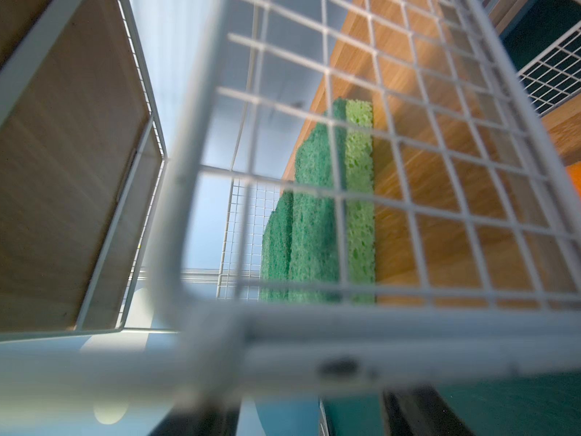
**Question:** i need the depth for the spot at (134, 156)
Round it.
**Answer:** 10 in

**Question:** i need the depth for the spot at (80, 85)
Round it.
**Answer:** 6 in

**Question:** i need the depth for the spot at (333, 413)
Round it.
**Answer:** 25 in

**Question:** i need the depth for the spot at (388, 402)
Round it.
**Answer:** 3 in

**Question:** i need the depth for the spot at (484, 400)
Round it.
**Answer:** 11 in

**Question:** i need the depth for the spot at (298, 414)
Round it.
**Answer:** 30 in

